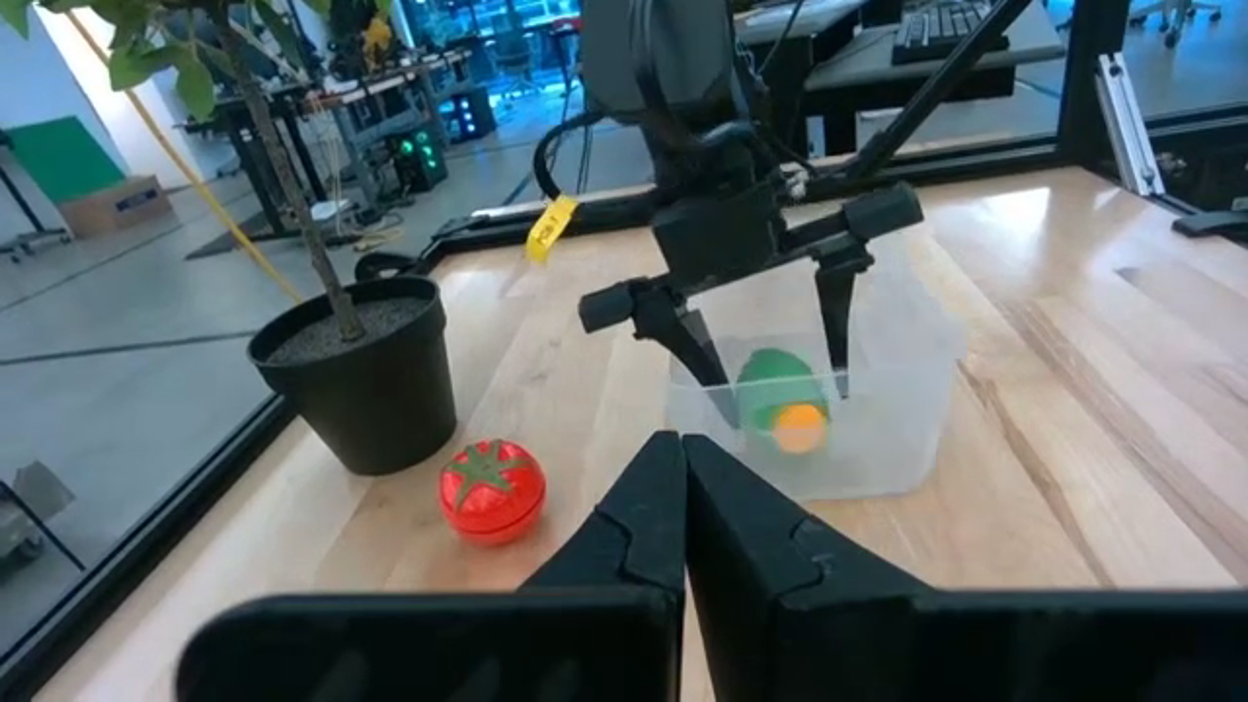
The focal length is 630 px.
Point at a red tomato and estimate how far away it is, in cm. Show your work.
Position in the image: (492, 484)
Endpoints: (455, 529), (529, 454)
Size in the image = √((529 - 455)² + (529 - 454)²) = 105 px
Actual size ≈ 5.3 cm
Distance = focal length × actual size / size in the image = 630 × 5.3 / 105 = 31.8 cm
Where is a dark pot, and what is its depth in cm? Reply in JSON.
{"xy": [371, 396], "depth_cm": 37.2}
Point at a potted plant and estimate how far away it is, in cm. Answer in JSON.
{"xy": [348, 353], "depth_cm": 35.1}
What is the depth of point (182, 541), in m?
0.391
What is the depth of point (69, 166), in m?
4.927
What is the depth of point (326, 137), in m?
4.203
